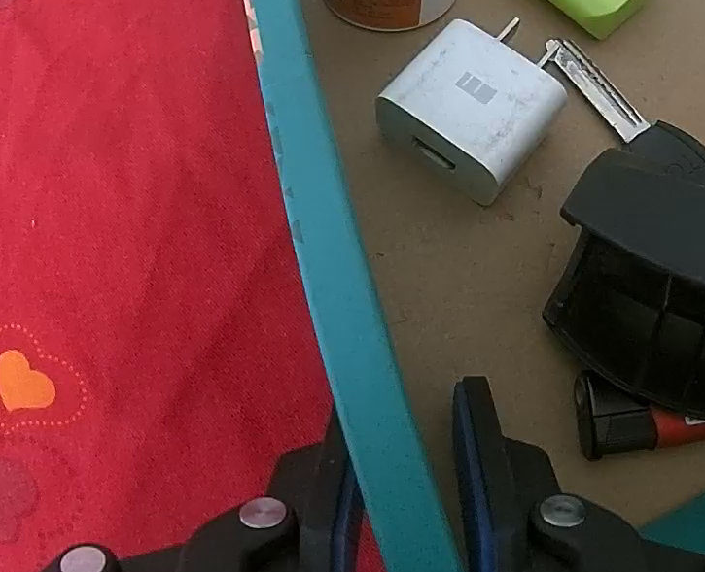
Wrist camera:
<question>how much deeper in the frame is the surface at <205, 285> than the surface at <392, 570>
Answer in a sentence.</question>
<answer>The surface at <205, 285> sits 6.6 cm further back.</answer>
<question>Checking: how far is the surface at <152, 99> from my camera right now? Answer in a sentence.</question>
<answer>I'd say 15.5 cm.</answer>
<question>Give me the depth of the surface at <152, 216>. Answer in a sentence.</question>
<answer>The surface at <152, 216> sits about 14.6 cm away.</answer>
